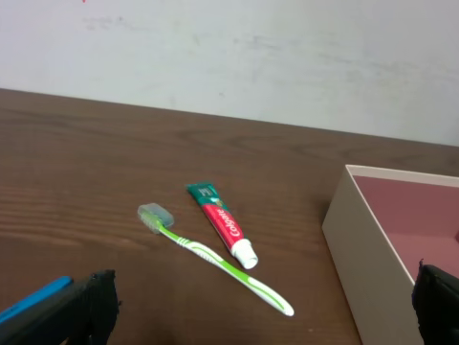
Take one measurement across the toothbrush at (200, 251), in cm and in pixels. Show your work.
Physical size ≈ 18.8 cm
Endpoints: (139, 206), (285, 315)
Size in the image = √((285 - 139)² + (315 - 206)²) = 182 px
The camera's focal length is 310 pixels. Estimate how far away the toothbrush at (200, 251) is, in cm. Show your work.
Depth = focal length × physical size / size in the image = 310 × 18.8 / 182 = 32.0 cm
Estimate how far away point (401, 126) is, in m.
0.654
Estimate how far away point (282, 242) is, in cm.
34.6
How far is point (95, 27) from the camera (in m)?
0.502
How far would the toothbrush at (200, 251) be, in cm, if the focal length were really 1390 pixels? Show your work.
Depth = focal length × physical size / size in the image = 1390 × 18.8 / 182 = 143.6 cm
